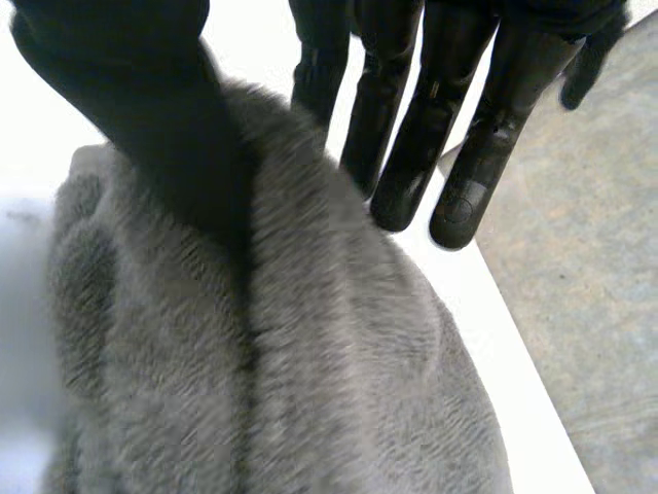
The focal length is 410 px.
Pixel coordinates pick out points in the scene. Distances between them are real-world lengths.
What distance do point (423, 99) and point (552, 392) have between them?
0.624 metres

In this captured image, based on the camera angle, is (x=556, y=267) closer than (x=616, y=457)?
No

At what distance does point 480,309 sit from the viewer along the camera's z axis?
1.811ft

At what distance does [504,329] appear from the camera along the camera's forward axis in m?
0.592

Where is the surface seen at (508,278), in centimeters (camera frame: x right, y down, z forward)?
(32.0, 6.1, 70.5)

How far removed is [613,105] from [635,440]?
0.532m

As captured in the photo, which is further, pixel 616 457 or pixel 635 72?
pixel 635 72

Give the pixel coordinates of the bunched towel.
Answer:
(309, 359)

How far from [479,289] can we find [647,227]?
265 millimetres

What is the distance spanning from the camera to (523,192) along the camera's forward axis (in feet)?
2.438

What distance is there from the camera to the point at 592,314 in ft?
1.975

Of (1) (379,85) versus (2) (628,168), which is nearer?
(1) (379,85)

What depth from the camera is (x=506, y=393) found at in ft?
1.496

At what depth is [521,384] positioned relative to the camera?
0.523 meters

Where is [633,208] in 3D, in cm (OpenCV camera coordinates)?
(47.3, -5.4, 61.5)

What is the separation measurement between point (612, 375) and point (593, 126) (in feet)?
1.377

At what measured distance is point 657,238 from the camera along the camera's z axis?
1.914 ft

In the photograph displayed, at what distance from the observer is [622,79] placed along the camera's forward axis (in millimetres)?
699
